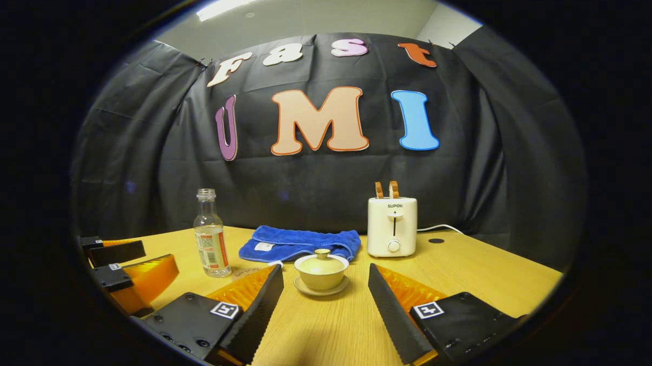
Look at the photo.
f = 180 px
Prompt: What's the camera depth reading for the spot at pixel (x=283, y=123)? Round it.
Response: about 65 centimeters

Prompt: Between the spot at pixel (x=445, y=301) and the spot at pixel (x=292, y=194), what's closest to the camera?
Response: the spot at pixel (x=445, y=301)

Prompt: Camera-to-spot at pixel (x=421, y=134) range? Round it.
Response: about 57 centimeters

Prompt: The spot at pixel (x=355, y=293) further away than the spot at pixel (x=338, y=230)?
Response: nope

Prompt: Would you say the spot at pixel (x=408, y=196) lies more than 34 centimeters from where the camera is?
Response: yep

